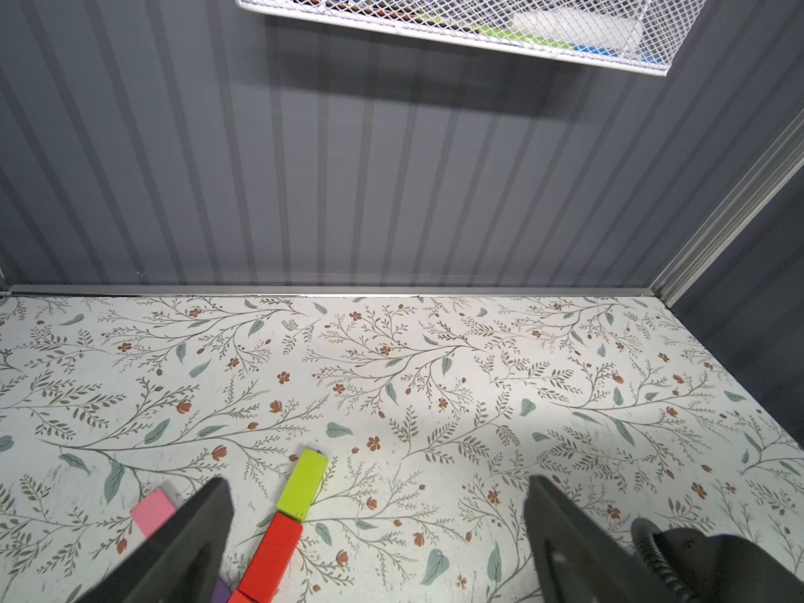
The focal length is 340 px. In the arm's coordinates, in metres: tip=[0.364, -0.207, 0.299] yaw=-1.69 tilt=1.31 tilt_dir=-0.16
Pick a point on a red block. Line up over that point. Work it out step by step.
Red block: pixel (270, 562)
Where the gripper would land: below the picture
Gap right in the picture: about -0.053 m
Gap up in the picture: about 0.042 m
Picture right, in the arm's axes = (cos(yaw), sin(yaw)) = (cos(-1.69), sin(-1.69)) = (-0.119, -0.993)
Picture up, in the arm's axes = (-sin(yaw), cos(yaw)) = (0.993, -0.119)
Move = gap right * picture right + gap up * picture up = -0.053 * (-0.119, -0.993) + 0.042 * (0.993, -0.119) = (0.048, 0.048) m
New position = tip + move = (0.364, -0.207) + (0.048, 0.048) = (0.412, -0.159) m
Distance to move = sqrt(0.048^2 + 0.048^2) = 0.068 m
Lined up already (within 0.02 m)? 0.068 >= 0.02, so no
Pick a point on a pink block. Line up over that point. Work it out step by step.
Pink block: pixel (153, 511)
Where the gripper would land: below the picture
Gap right in the picture: about -0.168 m
Gap up in the picture: about 0.076 m
Picture right, in the arm's axes = (cos(yaw), sin(yaw)) = (cos(-1.69), sin(-1.69)) = (-0.119, -0.993)
Picture up, in the arm's axes = (-sin(yaw), cos(yaw)) = (0.993, -0.119)
Move = gap right * picture right + gap up * picture up = -0.168 * (-0.119, -0.993) + 0.076 * (0.993, -0.119) = (0.095, 0.158) m
New position = tip + move = (0.364, -0.207) + (0.095, 0.158) = (0.459, -0.049) m
Distance to move = sqrt(0.095^2 + 0.158^2) = 0.184 m
Lined up already (within 0.02 m)? 0.184 >= 0.02, so no
